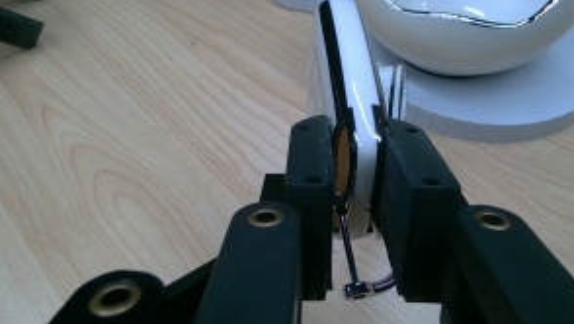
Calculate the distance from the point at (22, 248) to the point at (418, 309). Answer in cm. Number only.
19
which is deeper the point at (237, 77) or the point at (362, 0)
point at (237, 77)
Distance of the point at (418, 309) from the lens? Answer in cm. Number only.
19
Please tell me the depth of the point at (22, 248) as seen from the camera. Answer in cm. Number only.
22
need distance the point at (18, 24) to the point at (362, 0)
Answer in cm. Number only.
24
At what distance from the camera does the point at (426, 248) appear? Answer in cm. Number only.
8
